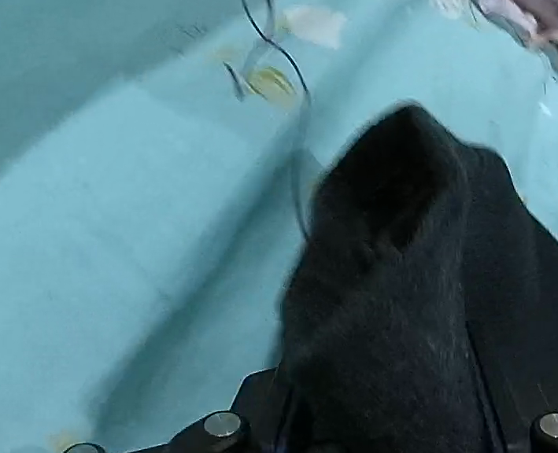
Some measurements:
Q1. Could you work out the distance between the spot at x=149, y=334 and the spot at x=247, y=305 (inches)? Number only.
A1. 1.2

Q2. Could you work out the distance between the spot at x=142, y=97 and the spot at x=217, y=435 (inches)? Number only.
A2. 4.2

Q3. Could you work out the distance between the spot at x=165, y=354 and the spot at x=345, y=108 (inches)? Number only.
A3. 4.5

Q4. Are the camera and the spot at x=165, y=354 separated by more than 3 in? True or false?
A4. True.

Q5. Given 10 in, is the spot at x=345, y=108 nearer the camera than that? True or false?
A5. True.

Q6. Order the spot at x=217, y=435 and the spot at x=247, y=305 by distance to the camera: which is closest?
A6. spot at x=217, y=435

Q7. How far off is the spot at x=149, y=334 from whoever took this picture (inches)? Number only.
A7. 4.7

Q8. In this picture, how far from the camera is the spot at x=142, y=97 (inches)? Number only.
A8. 5.7

